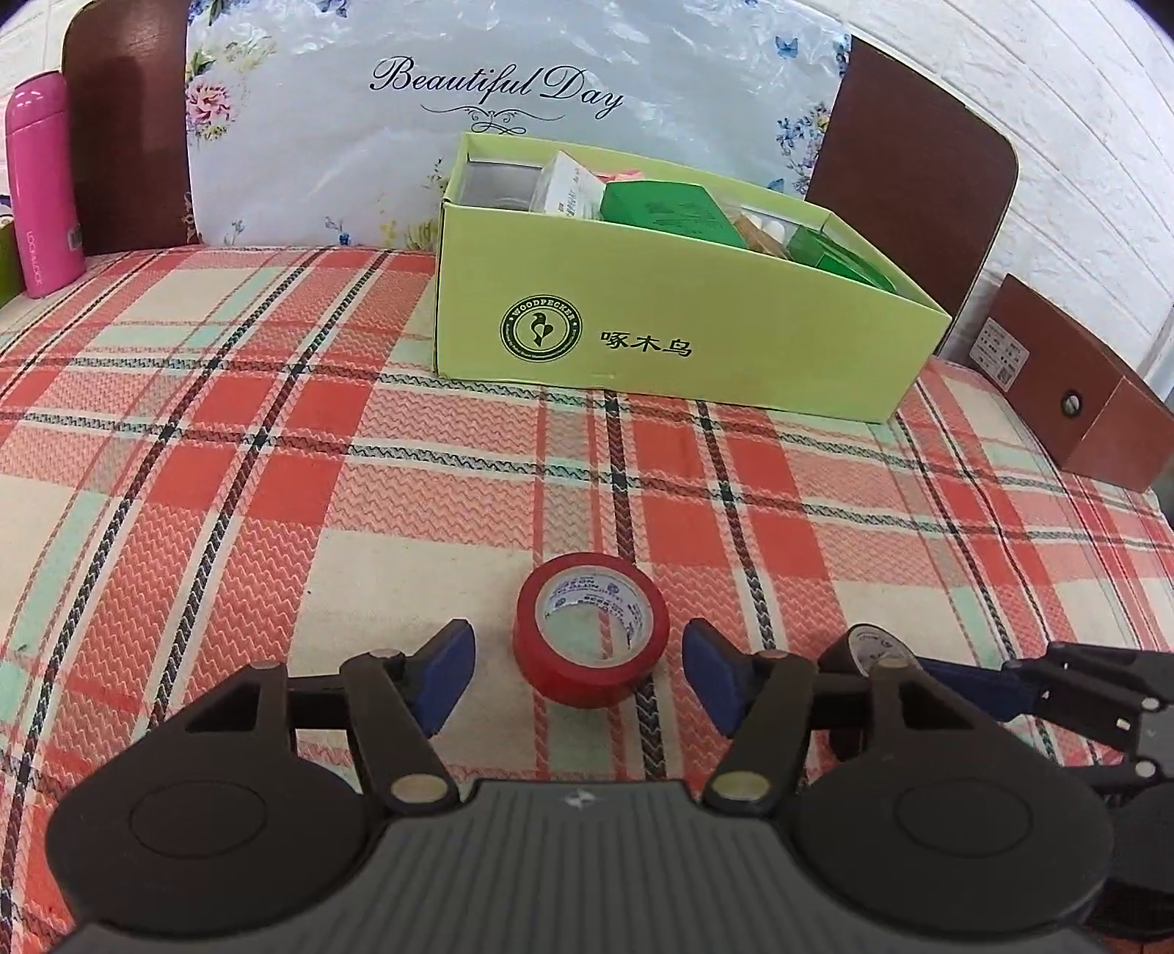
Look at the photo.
width of the red tape roll ... 4.5 centimetres.
the green cardboard box located at x=540, y=299 depth (from camera) ... 22.6 centimetres.
camera range to the red tape roll ... 17.2 centimetres.
3D distance between the green cardboard box located at x=540, y=299 and the plaid cloth located at x=238, y=461 ... 14.6 centimetres.
